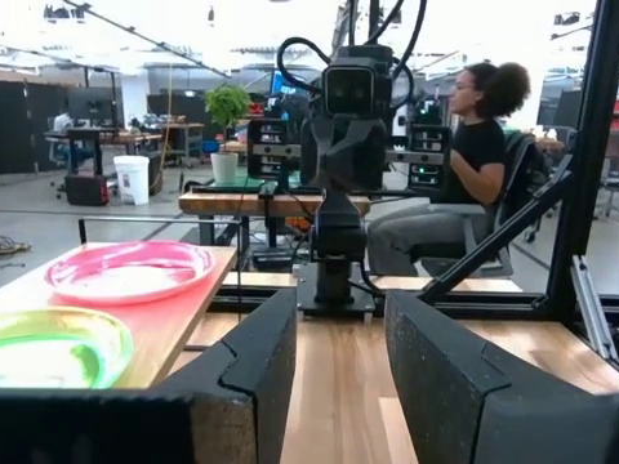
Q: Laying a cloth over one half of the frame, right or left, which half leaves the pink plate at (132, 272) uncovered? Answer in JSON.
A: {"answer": "right"}
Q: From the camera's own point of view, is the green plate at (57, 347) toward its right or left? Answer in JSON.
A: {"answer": "left"}
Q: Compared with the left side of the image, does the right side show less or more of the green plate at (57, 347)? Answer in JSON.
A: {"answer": "less"}
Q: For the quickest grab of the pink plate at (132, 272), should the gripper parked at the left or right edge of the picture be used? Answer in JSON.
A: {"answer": "left"}
